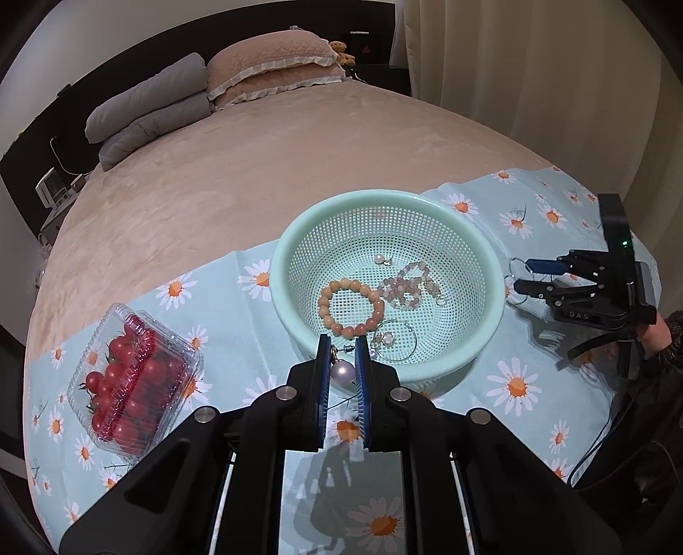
Can you measure pixel [178, 118] to pixel [527, 268] (inches)? Answer in JSON. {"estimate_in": 51.6}
Give me the range from the camera to pixel [491, 156]. (in inches) Answer in JSON. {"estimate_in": 19.5}
How far does the camera sit from pixel [224, 202] (inches)? Answer in JSON. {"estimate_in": 16.4}
Given pixel [178, 118] and pixel [527, 268], return the one closer to the camera. Answer in JSON. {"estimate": "pixel [527, 268]"}
